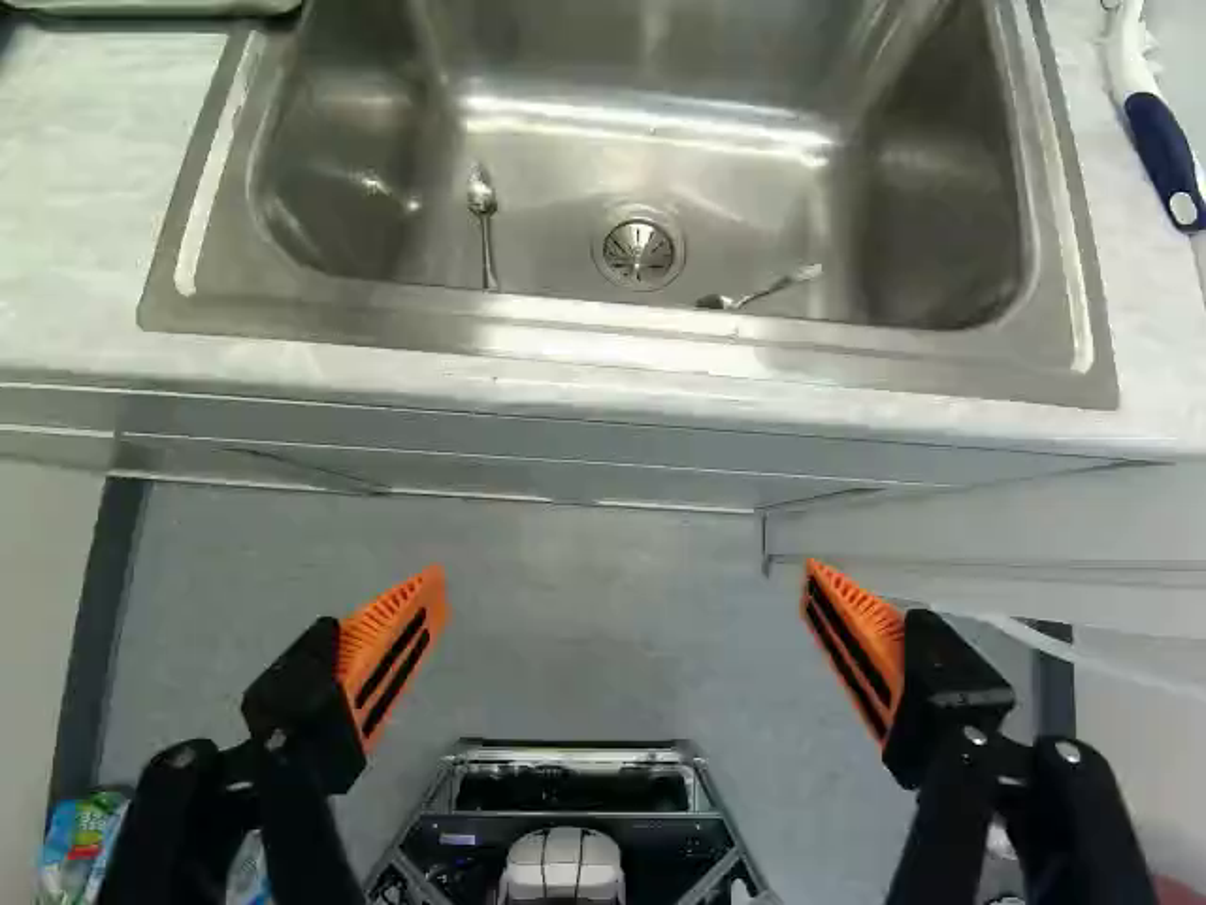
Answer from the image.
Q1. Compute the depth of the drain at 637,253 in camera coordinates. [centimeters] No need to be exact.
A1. The distance between the lens and the drain at 637,253 is 54cm.

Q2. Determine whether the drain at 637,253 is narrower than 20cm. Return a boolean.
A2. true

